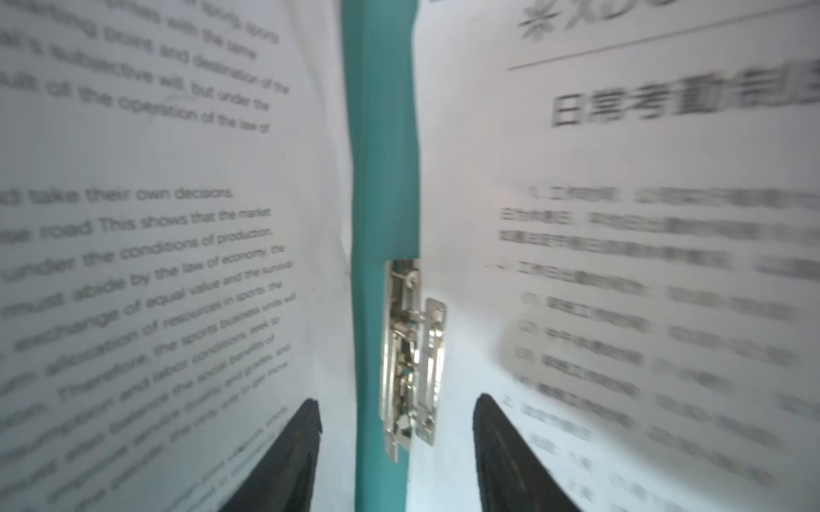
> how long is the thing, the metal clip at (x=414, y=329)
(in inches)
3.8
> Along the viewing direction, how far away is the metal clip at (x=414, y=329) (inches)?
5.4
